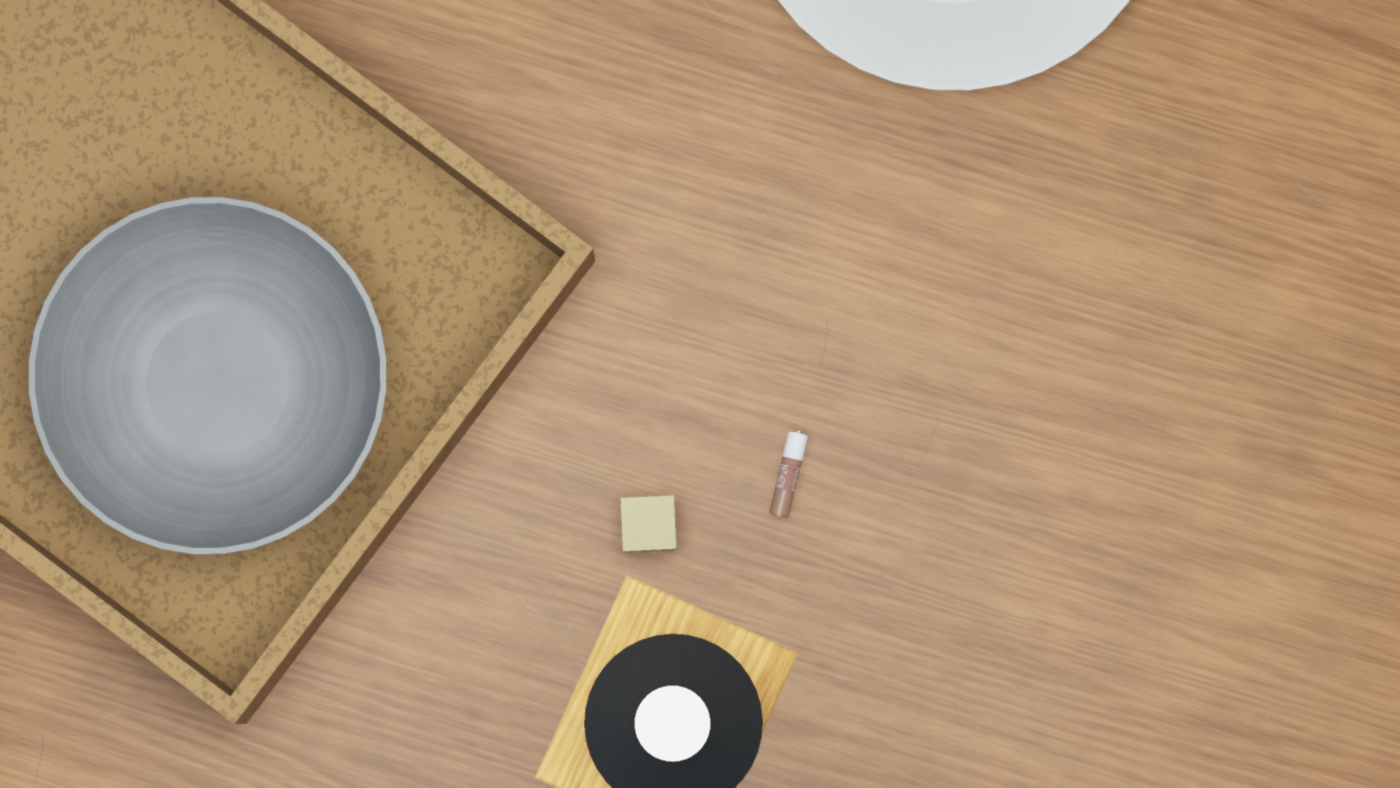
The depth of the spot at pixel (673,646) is 2.23 meters.
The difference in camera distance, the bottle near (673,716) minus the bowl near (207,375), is -0.61 meters.
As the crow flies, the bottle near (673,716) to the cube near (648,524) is 0.59 meters.
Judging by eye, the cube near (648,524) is 2.71 meters from the camera.
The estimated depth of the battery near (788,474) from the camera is 2.73 meters.
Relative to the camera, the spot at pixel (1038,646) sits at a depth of 2.74 meters.
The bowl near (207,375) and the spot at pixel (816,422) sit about 0.32 meters from each other.
